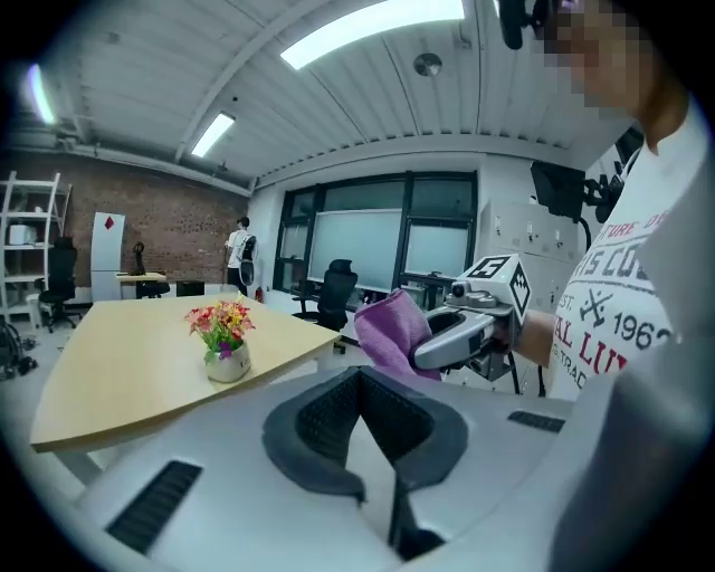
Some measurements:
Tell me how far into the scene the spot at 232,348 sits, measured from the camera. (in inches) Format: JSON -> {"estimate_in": 14.5}
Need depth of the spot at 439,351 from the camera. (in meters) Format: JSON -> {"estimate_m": 0.142}
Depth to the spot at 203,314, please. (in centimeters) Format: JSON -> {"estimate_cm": 32.4}
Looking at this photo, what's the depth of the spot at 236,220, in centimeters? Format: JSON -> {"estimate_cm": 354.1}
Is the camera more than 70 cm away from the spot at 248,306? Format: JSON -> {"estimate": true}
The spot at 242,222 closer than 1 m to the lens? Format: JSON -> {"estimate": false}
